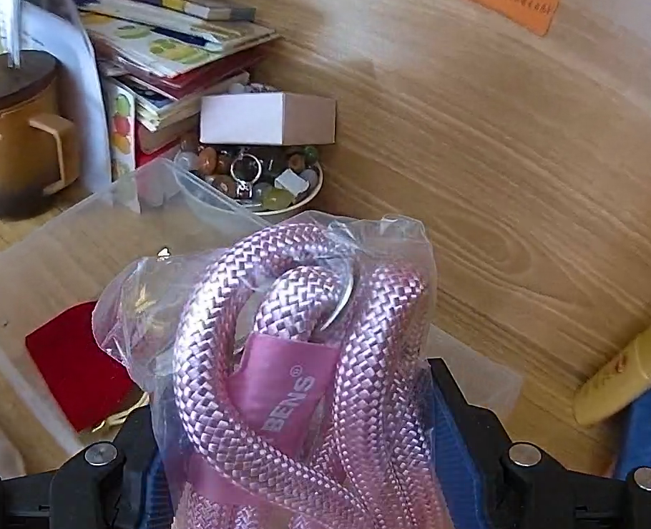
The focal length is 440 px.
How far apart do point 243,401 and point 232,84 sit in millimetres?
272

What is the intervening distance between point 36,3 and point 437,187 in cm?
33.5

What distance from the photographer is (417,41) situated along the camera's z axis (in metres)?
0.26

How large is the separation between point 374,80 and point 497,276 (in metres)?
0.17

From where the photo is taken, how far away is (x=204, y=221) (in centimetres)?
31.1

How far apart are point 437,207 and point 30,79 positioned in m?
0.31

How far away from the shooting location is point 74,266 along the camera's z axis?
267mm

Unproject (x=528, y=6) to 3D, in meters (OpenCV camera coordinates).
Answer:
(0.119, -0.148, 0.205)

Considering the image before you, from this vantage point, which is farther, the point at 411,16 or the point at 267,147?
the point at 267,147

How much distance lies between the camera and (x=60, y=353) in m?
0.22

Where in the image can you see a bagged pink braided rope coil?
(302,429)

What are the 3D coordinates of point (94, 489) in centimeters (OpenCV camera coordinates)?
(-3.9, 3.9, 6.1)

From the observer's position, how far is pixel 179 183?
0.950 ft

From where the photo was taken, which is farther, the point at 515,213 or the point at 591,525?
the point at 515,213

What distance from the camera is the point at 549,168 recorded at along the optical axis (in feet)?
0.83

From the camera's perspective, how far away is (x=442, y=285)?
347mm

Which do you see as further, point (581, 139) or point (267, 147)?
point (267, 147)

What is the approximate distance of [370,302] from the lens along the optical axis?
0.09 metres
